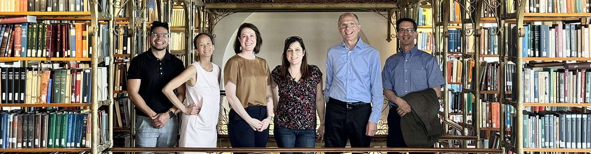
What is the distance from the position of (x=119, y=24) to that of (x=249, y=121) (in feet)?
9.09

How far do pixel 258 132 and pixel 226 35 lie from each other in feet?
21.2

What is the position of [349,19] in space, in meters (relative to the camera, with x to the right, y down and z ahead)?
(0.35, -0.37, 3.37)

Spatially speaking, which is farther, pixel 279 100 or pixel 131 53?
pixel 131 53

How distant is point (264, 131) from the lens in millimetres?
3521

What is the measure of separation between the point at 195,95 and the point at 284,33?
6626 millimetres

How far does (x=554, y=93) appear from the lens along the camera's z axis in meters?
3.56

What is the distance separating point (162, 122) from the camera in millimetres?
3635

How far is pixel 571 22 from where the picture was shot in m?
4.04

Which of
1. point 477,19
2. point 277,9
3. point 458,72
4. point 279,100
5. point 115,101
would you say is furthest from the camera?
point 277,9

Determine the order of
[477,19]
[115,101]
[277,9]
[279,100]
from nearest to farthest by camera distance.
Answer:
[279,100]
[477,19]
[115,101]
[277,9]

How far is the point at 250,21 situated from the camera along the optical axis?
9961 millimetres

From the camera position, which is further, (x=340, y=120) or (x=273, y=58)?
(x=273, y=58)

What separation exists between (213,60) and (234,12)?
1.21 m

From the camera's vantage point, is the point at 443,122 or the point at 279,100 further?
the point at 443,122

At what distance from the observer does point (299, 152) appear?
349 centimetres

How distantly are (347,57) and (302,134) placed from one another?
0.58m

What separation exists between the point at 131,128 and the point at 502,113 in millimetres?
3266

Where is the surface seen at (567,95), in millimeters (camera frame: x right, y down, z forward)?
(1843, 123, 3562)

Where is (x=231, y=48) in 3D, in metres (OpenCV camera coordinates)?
(-1.22, -0.55, 10.04)

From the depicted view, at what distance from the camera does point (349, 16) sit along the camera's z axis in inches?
133

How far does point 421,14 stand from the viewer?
8.19 m

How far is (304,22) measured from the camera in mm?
9984
